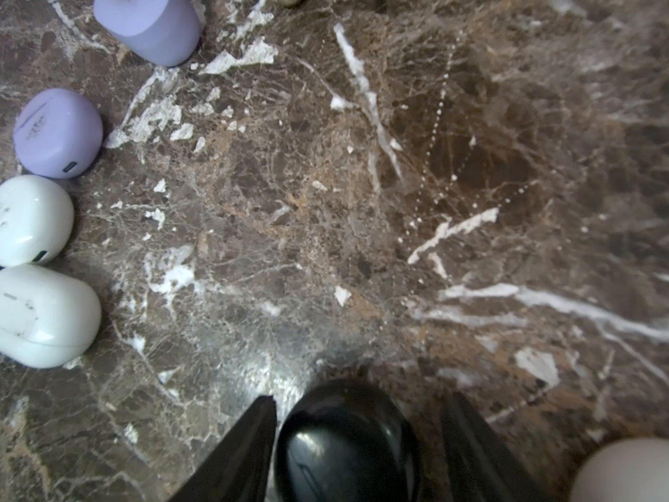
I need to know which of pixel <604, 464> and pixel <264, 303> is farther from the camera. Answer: Farther: pixel <264, 303>
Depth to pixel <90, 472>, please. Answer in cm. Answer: Roughly 14.0 cm from the viewpoint.
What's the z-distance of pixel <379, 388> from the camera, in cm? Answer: 10.4 cm.
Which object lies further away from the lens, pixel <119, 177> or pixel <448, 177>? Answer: I think pixel <119, 177>.
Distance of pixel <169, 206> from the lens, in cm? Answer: It's about 15.5 cm away.
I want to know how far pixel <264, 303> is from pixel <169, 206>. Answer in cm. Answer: 7.7 cm or so.
